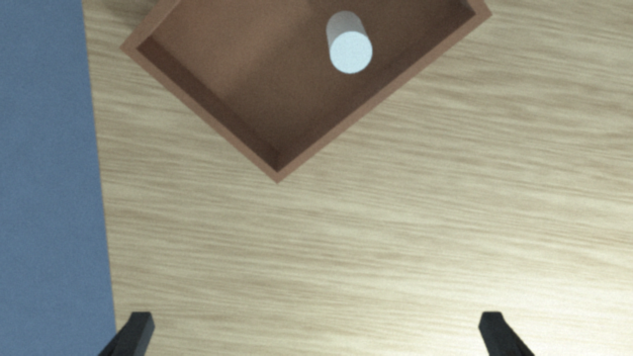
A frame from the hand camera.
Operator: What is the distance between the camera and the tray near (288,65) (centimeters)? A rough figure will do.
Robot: 32
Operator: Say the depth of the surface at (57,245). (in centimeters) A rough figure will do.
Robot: 163
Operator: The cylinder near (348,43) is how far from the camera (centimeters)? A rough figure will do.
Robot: 26
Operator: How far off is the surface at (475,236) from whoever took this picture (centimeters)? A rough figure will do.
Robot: 42
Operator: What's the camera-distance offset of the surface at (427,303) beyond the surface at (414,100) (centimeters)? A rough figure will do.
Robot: 13
